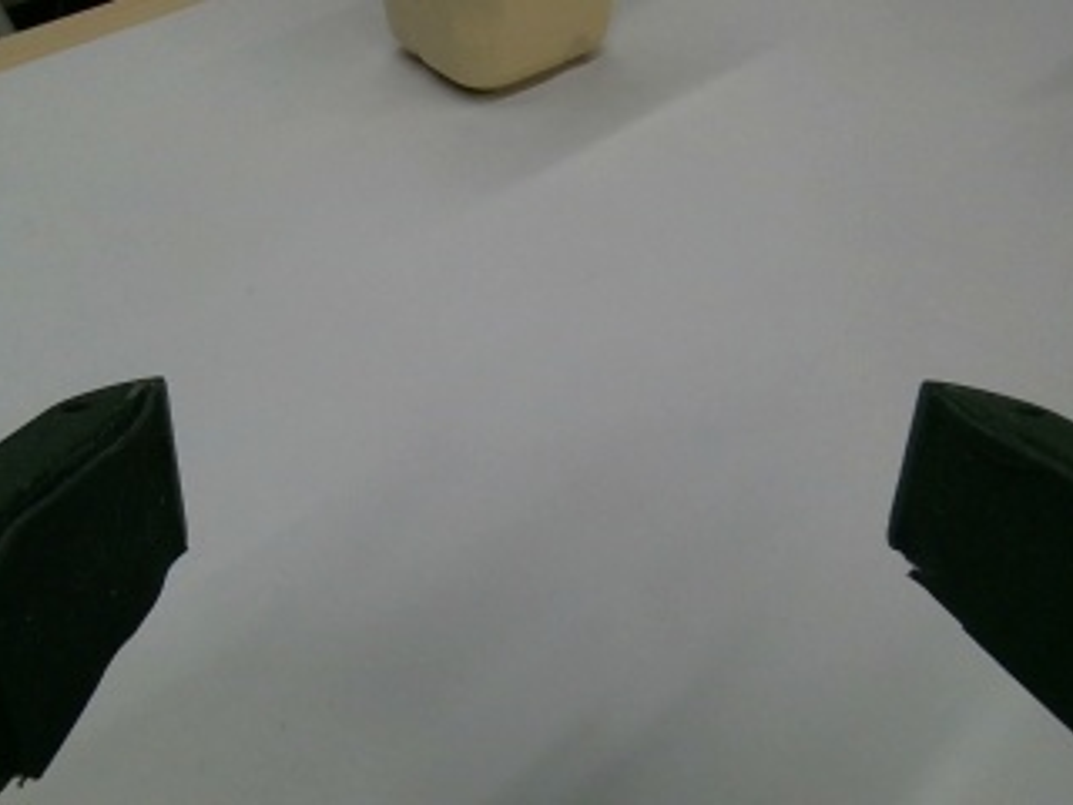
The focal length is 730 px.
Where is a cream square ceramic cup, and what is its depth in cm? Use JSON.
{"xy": [487, 41], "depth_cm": 28.5}
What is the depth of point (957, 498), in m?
0.082
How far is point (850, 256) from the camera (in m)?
0.235
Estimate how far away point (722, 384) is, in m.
0.205
